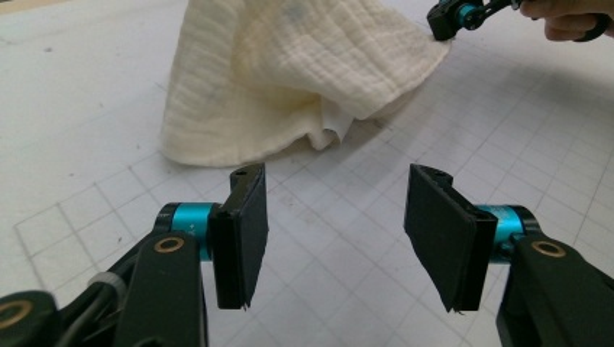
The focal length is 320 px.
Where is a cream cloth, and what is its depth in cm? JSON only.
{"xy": [290, 67], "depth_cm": 17.4}
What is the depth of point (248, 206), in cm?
8.1
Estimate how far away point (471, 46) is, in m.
0.33
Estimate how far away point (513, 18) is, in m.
0.40
